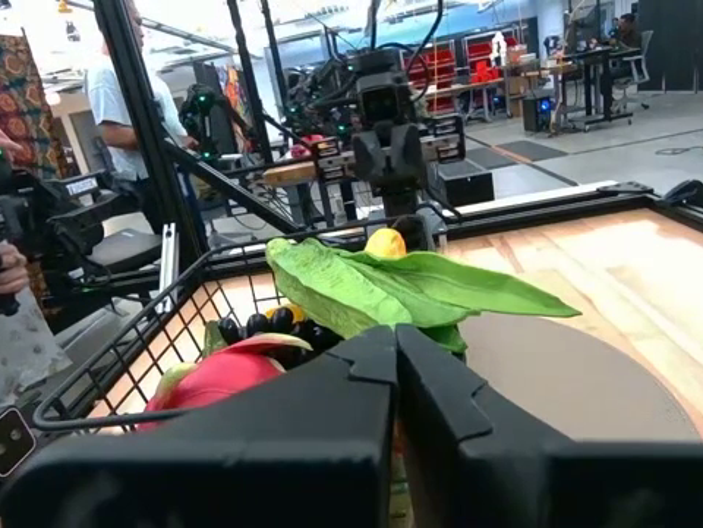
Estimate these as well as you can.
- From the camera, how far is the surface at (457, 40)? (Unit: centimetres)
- 502.8 centimetres.
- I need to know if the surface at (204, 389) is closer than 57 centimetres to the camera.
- Yes.
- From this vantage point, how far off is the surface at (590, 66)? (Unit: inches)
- 193.5 inches.
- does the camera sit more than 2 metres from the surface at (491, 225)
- No.
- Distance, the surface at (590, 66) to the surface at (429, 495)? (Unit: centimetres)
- 583.1 centimetres.
